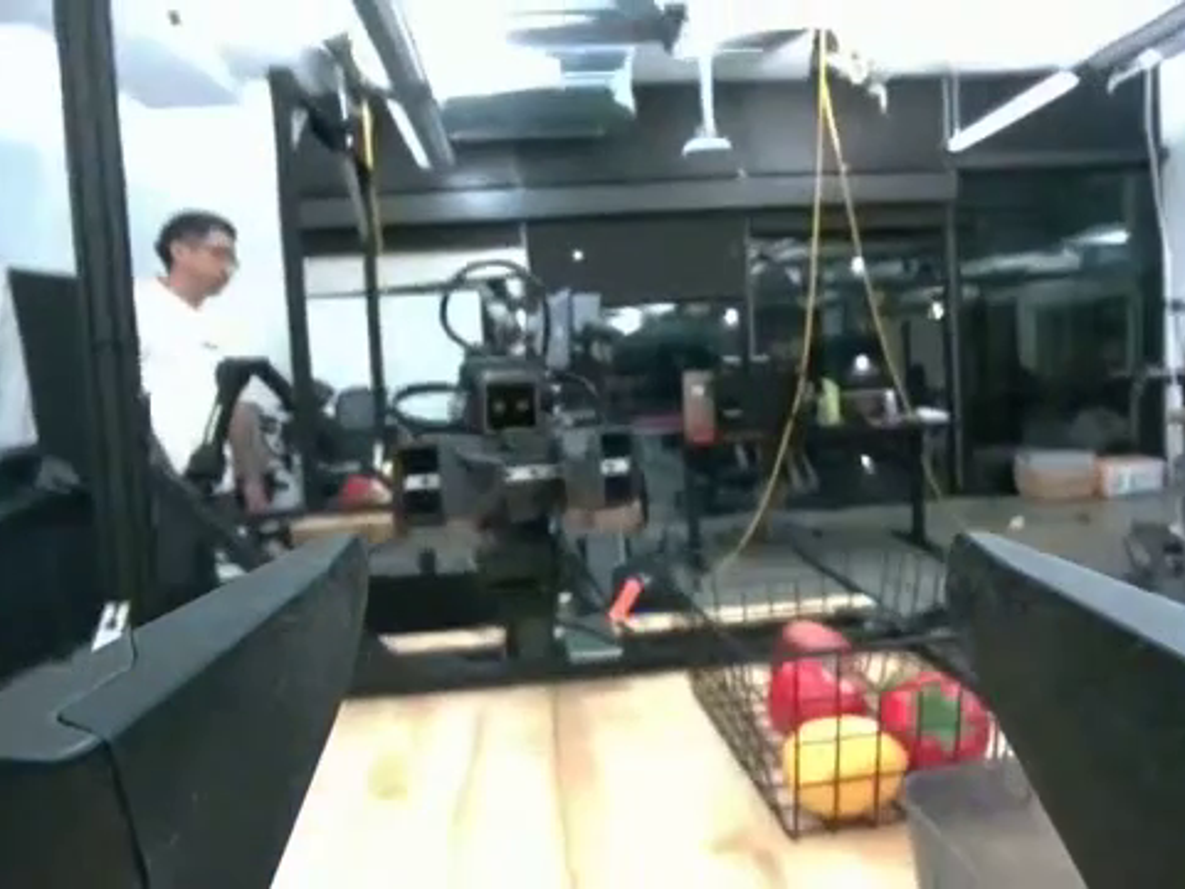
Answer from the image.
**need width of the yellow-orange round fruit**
7.5 cm

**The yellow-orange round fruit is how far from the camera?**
49.0 cm

